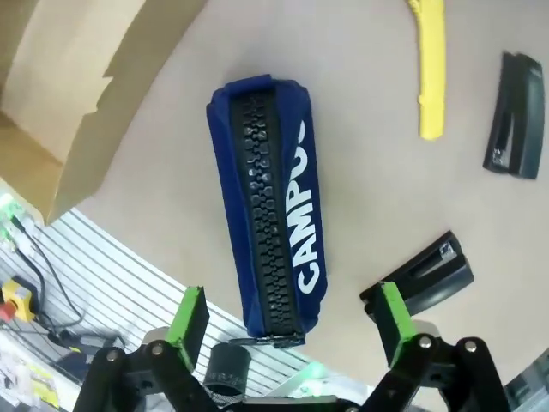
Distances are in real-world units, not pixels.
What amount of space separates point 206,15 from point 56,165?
0.670ft

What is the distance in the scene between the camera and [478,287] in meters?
0.306

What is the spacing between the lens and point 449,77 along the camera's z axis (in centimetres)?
22.4

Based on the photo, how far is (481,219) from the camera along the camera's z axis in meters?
0.273

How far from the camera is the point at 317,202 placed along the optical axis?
0.874ft

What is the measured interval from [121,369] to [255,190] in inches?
4.74

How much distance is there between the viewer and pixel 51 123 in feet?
0.817

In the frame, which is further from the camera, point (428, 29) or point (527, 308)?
point (527, 308)

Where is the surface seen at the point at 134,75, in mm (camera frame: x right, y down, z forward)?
(-104, -100, 196)

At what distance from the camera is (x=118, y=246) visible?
469mm

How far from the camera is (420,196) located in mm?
267

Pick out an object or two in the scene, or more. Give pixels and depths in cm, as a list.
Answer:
- pouch [270, 198]: 18.0 cm

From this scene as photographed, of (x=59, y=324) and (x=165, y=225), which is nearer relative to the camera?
(x=165, y=225)

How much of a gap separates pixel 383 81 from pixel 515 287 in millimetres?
311

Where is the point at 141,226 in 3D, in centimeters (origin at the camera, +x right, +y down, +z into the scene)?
(-13.6, 1.4, 29.4)

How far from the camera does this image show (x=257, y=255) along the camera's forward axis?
194 mm

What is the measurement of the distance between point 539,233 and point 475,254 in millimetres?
102

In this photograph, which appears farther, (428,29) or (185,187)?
(185,187)
